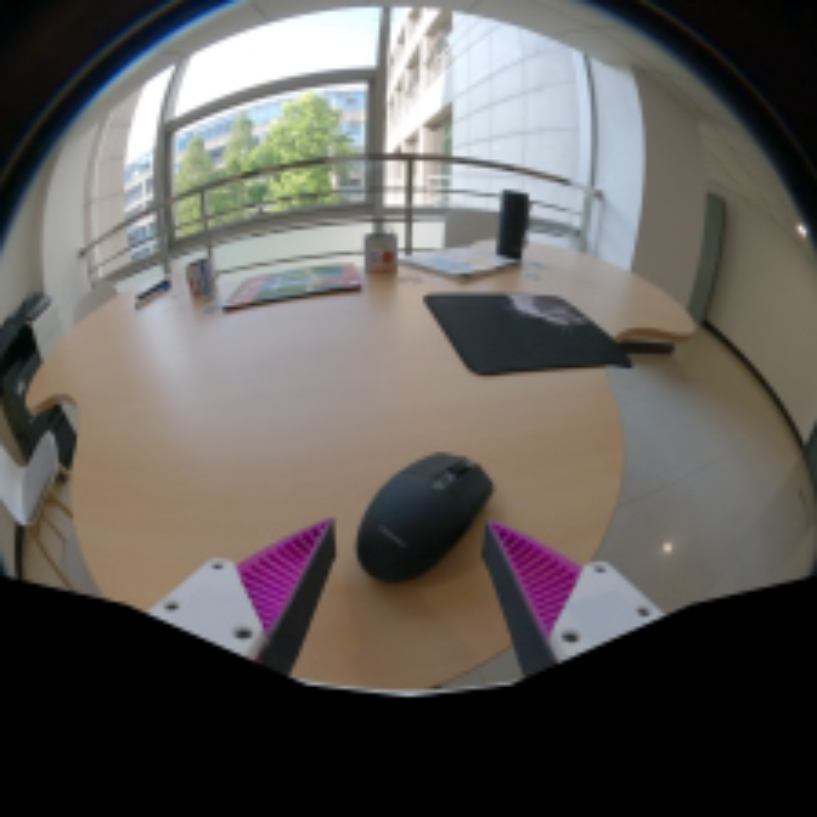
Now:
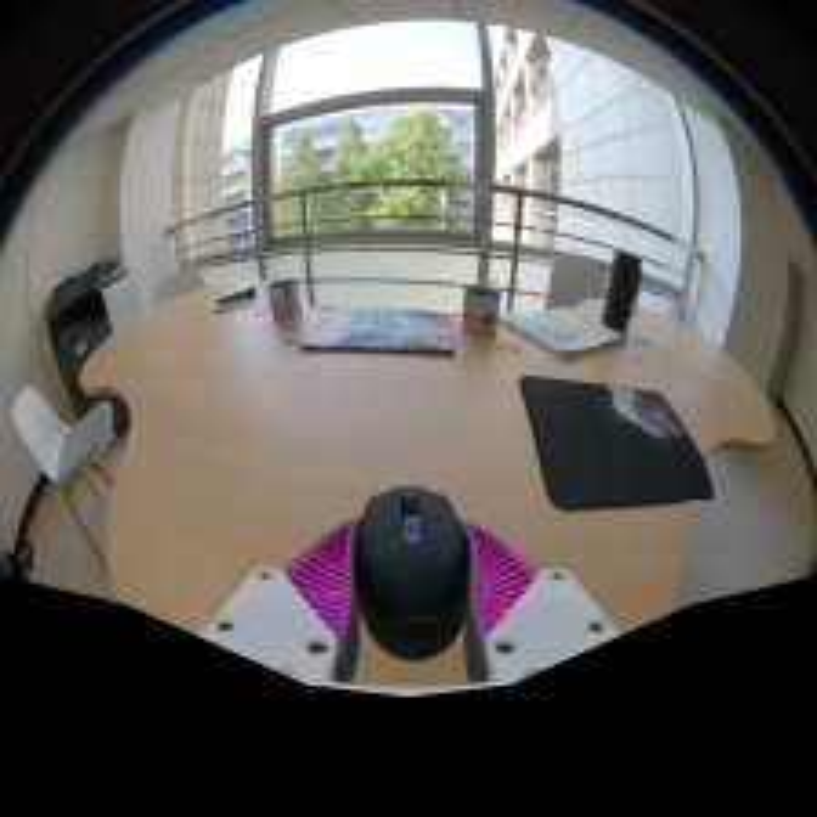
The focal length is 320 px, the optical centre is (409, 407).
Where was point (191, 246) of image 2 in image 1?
[99, 264]
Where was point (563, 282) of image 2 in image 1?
[458, 232]
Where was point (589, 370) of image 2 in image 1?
[487, 286]
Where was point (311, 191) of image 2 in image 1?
[209, 187]
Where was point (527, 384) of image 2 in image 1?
[430, 300]
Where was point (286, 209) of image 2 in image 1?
[182, 212]
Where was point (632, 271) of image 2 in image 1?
[521, 206]
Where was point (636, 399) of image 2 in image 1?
[536, 301]
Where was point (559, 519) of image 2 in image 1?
[480, 383]
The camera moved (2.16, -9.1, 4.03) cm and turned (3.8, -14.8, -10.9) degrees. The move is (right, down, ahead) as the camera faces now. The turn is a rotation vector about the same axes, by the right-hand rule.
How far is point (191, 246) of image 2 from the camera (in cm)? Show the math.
Match in image 1: (99, 264)
Lens distortion: too large to triangulate
Depth: about 192.2 cm
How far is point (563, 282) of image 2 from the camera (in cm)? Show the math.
Match in image 1: (458, 232)
Lens distortion: too large to triangulate
Depth: about 128.2 cm
